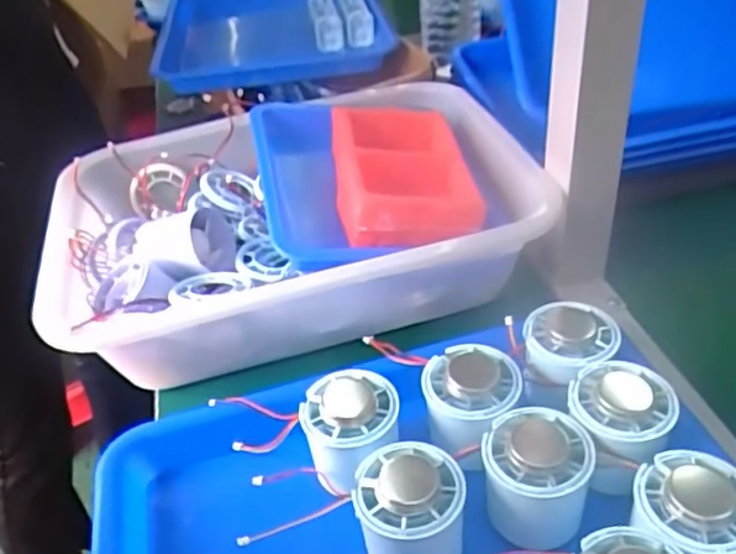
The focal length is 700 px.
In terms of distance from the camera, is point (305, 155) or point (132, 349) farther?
point (305, 155)

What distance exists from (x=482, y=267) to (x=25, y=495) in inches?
28.39

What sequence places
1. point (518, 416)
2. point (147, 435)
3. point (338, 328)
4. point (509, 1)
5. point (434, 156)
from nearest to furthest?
point (518, 416)
point (147, 435)
point (338, 328)
point (434, 156)
point (509, 1)

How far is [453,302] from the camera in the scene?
1.668 ft

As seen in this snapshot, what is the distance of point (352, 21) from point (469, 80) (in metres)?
0.161

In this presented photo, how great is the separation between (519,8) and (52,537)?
917 millimetres

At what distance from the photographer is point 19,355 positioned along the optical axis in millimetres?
621

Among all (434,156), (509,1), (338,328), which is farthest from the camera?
(509,1)

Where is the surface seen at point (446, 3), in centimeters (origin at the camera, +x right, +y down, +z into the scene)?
(8.6, -30.0, 76.2)

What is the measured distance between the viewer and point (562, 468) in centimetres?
34.4

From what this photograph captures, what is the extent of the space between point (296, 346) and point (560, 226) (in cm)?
20.4

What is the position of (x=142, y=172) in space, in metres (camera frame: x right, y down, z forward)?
(-0.195, -0.090, 0.600)

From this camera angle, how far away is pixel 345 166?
0.523 meters

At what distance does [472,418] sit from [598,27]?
23.0 centimetres

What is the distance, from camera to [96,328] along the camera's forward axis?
0.424 meters

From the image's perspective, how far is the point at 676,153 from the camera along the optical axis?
57.8 centimetres

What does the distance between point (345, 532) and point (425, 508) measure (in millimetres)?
63

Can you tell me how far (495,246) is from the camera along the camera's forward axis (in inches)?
18.30

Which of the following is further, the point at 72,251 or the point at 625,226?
the point at 625,226

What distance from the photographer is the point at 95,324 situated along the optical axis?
1.398 feet

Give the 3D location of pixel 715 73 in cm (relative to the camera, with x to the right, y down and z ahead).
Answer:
(27.1, -15.8, 54.2)

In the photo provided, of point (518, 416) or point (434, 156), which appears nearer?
point (518, 416)

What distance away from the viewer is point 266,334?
1.523ft
